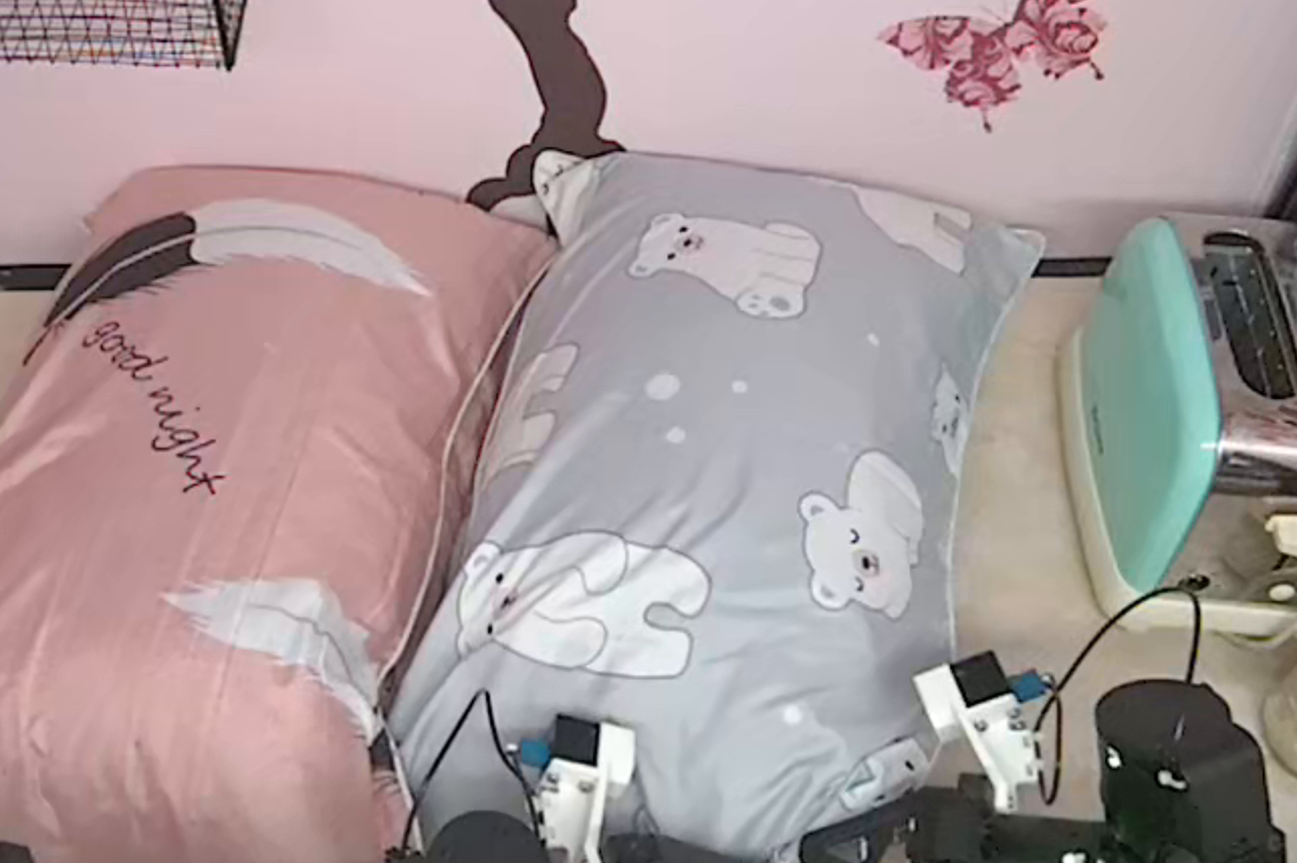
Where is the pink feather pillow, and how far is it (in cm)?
(142, 611), 84.4 cm
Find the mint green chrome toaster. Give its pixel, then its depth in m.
(1261, 402), 0.898 m
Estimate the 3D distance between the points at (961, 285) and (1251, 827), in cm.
52.5
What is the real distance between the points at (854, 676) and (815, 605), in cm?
4.5
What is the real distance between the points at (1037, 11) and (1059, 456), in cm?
34.1
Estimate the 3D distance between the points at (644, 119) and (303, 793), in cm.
63.3
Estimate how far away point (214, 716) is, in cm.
81.5
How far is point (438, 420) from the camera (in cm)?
105.1
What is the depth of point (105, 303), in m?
1.035
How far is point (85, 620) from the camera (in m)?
0.859
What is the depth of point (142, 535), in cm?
88.7
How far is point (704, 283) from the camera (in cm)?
100.9
